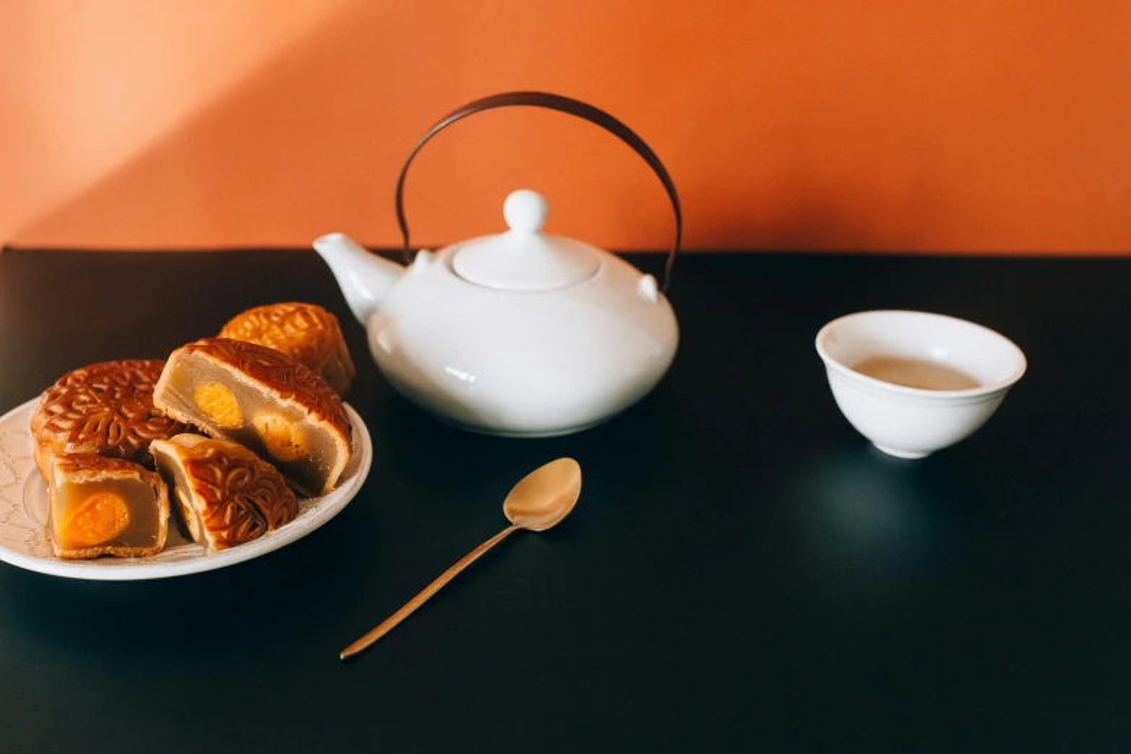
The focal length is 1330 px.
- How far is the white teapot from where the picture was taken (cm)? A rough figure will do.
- Around 62 centimetres
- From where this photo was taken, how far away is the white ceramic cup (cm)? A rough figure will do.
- Around 60 centimetres
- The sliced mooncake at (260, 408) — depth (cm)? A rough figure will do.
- Around 57 centimetres
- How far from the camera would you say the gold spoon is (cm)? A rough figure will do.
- Around 59 centimetres
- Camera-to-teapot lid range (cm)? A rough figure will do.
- Around 64 centimetres
